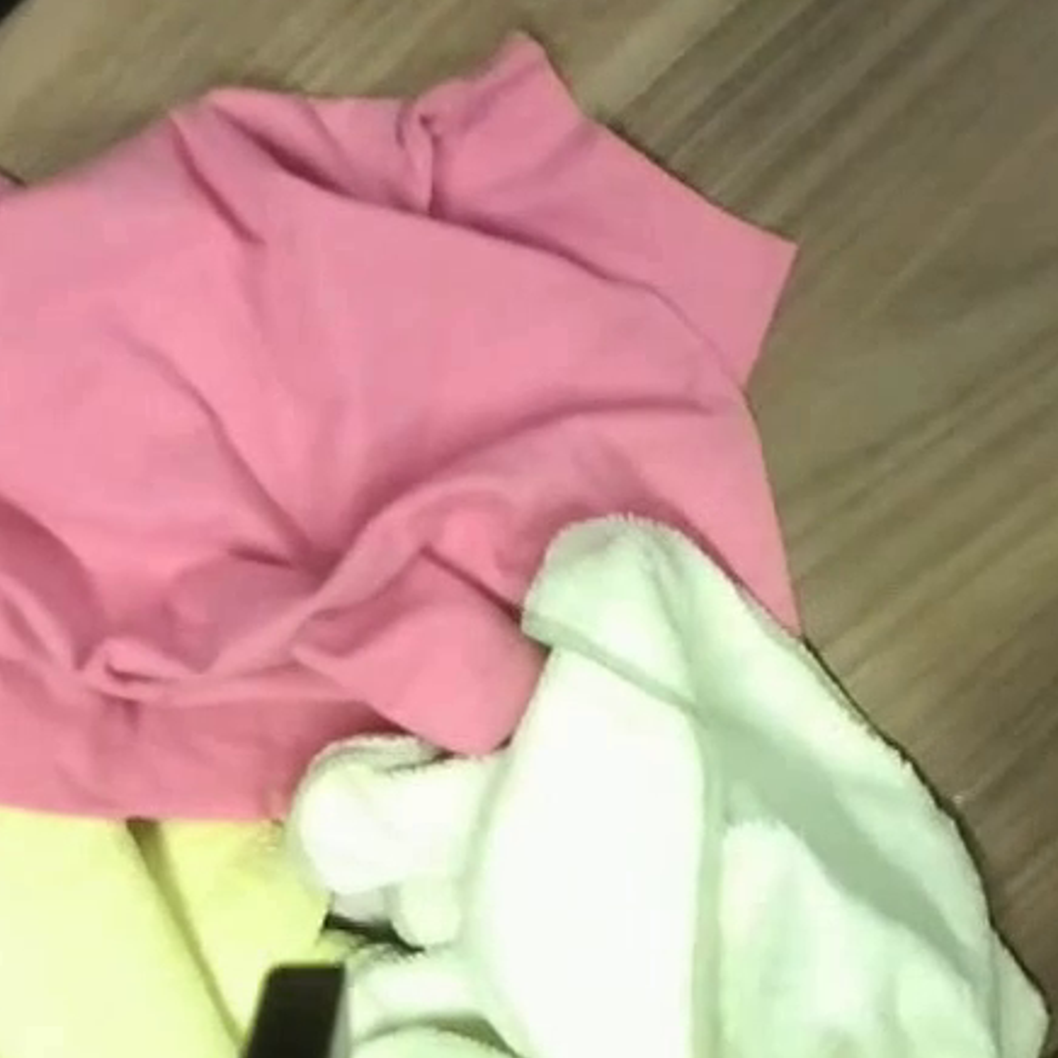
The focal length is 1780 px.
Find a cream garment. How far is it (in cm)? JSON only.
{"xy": [700, 1020], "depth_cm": 42.8}
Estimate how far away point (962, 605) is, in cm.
47.0
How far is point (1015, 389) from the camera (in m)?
0.46
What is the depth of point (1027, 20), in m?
0.44
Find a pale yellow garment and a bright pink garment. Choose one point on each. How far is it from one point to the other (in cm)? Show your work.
Pale yellow garment: pixel (42, 947), depth ≈ 44.1 cm
Bright pink garment: pixel (117, 450), depth ≈ 42.6 cm
Gap in the image plane ≈ 12.3 cm
Depth gap = 44.1 − 42.6 = 1.5 cm
Total distance = √(gap in the image plane² + depth gap²) = √(12.3² + 1.5²) = 12.4 cm
